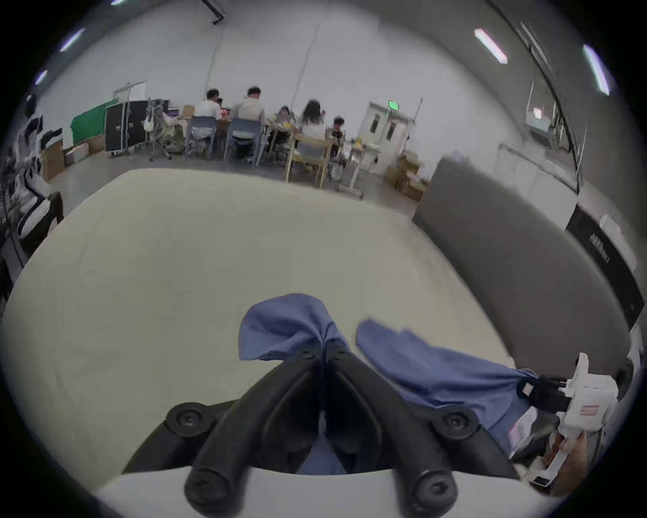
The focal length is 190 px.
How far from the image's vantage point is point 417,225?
3.903 ft

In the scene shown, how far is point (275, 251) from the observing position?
56.6 centimetres

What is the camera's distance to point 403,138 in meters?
4.997

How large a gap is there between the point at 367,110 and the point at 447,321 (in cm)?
602.4

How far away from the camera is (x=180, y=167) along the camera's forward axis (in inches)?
85.99

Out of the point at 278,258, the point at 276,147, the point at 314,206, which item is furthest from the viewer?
the point at 276,147

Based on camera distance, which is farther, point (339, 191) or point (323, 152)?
point (339, 191)

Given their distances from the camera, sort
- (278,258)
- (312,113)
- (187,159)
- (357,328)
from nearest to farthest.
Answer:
(357,328) < (278,258) < (312,113) < (187,159)

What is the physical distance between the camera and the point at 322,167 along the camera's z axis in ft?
8.733

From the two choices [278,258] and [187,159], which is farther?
[187,159]

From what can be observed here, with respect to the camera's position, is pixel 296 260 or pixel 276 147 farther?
pixel 276 147

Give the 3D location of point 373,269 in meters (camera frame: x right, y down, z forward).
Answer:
(0.171, 0.033, 0.643)

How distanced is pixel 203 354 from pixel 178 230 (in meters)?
0.427

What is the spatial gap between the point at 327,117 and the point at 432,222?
5.067 meters

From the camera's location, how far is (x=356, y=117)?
14.693 ft

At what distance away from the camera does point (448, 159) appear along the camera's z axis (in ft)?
3.030

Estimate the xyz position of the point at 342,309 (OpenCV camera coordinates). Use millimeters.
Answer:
(47, 125, 472)

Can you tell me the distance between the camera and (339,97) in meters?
4.046

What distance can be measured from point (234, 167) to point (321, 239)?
279.3 cm

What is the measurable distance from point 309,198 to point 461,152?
789.2 cm

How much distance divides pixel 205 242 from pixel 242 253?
0.126 metres

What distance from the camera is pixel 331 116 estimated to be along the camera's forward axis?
439.6 centimetres

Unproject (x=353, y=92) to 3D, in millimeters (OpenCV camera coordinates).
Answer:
(833, -4665, 3969)
